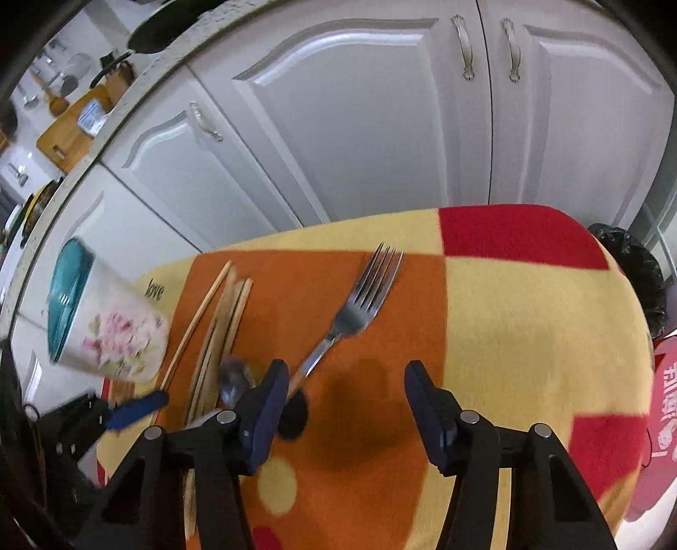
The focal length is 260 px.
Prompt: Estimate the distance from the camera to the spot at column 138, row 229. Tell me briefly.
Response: Maybe 59.3 cm.

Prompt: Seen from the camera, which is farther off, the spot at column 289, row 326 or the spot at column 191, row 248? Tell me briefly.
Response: The spot at column 191, row 248, I'd say.

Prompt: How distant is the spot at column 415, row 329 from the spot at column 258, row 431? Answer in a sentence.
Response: I get 10.7 cm.

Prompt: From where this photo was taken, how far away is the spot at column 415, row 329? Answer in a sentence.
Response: The spot at column 415, row 329 sits about 15.1 cm away.

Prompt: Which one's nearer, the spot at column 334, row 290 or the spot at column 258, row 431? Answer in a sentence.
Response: It looks like the spot at column 258, row 431 is nearer.

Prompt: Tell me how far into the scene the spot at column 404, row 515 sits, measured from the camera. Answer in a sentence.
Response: Its depth is about 10.5 cm.

